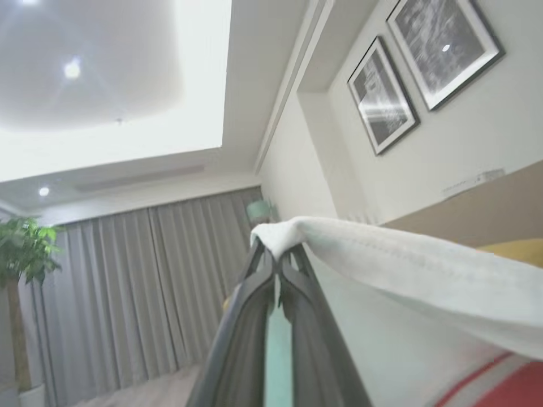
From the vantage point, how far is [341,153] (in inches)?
85.62

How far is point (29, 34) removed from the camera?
62.57 inches

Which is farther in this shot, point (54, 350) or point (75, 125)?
point (54, 350)

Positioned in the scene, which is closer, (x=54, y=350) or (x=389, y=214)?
(x=389, y=214)

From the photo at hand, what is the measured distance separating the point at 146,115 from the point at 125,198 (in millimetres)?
1447

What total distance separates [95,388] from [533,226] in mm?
3899

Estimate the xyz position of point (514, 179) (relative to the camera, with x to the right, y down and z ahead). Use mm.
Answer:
(781, -79, 853)

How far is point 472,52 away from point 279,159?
201.2 centimetres

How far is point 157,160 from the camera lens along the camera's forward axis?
10.369 ft

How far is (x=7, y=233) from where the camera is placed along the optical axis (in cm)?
237.2

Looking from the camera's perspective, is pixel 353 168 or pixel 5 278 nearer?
pixel 353 168

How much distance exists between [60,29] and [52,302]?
9.383ft

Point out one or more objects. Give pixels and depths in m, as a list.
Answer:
- green potted plant (4, 249): 2.310 m

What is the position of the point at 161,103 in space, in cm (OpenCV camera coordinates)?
(-95.2, -86.9, 242.6)

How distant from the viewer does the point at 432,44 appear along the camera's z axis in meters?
1.30

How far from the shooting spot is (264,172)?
3678mm

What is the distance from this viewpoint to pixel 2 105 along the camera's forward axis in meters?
1.96

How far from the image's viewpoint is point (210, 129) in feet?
9.56
